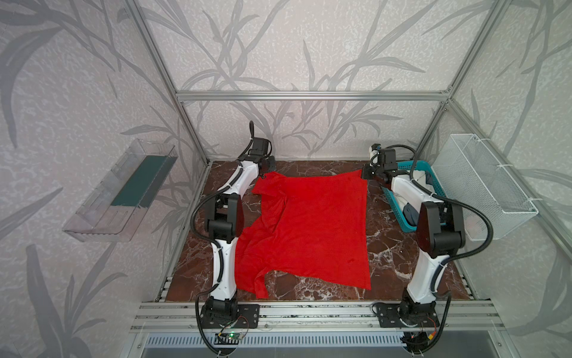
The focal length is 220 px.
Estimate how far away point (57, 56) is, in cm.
52.0
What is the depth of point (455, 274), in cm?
85.1
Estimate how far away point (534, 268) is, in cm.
64.2
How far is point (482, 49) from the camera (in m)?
0.813
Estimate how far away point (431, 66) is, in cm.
89.9
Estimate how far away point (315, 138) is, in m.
1.187
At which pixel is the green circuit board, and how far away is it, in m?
(220, 339), 0.726 m
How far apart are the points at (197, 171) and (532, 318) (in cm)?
145.7
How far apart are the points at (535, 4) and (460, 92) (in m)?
0.329
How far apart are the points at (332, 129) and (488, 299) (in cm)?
93.4
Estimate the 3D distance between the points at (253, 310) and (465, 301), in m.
0.757
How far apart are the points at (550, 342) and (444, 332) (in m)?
0.248
